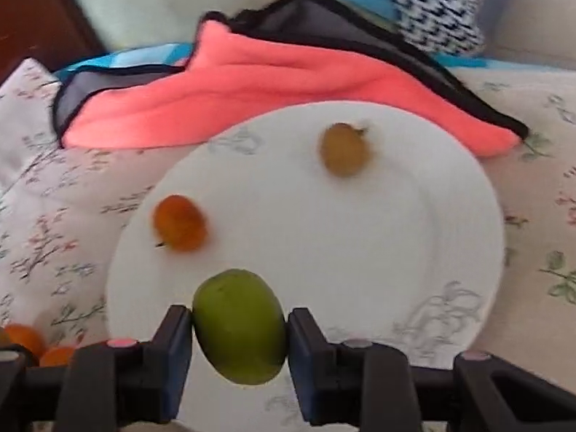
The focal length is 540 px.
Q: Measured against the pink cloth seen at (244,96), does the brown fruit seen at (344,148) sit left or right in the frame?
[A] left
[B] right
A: [B] right
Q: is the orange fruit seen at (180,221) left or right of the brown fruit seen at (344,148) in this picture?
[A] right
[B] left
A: [B] left
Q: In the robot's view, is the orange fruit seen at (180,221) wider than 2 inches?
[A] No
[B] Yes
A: [A] No
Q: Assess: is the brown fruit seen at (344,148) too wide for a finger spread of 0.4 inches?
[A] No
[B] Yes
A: [B] Yes
